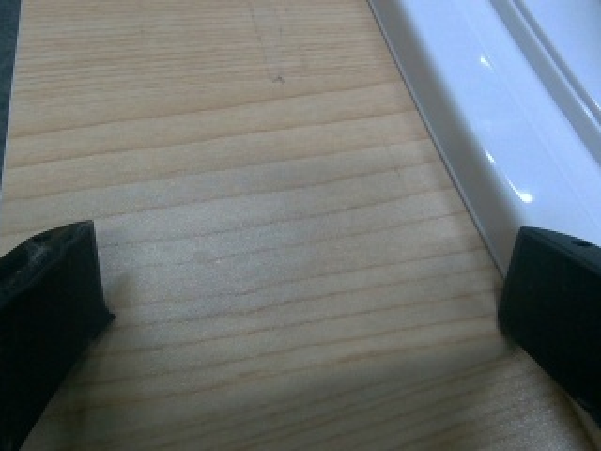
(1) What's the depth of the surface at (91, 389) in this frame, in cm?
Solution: 8.9 centimetres
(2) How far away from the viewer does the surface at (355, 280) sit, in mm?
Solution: 105 millimetres
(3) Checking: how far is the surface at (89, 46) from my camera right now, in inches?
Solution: 5.1 inches
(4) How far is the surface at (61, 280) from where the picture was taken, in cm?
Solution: 6.8 centimetres
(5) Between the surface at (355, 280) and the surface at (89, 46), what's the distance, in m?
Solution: 0.114 metres
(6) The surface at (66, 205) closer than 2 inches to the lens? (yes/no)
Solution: no
